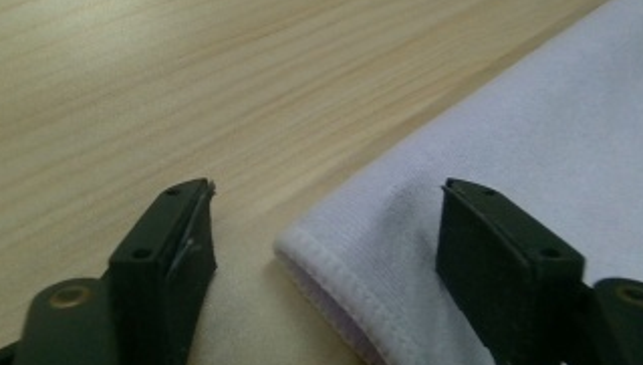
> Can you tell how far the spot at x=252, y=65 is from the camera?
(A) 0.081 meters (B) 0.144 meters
B
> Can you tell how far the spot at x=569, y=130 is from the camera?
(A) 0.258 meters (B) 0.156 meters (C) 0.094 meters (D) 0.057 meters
B
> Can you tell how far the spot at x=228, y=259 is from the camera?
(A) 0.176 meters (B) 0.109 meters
B
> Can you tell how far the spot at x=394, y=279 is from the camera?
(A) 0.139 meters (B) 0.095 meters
B
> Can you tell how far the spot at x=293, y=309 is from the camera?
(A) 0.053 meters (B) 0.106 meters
B
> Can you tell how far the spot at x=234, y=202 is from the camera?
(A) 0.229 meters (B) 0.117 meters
B
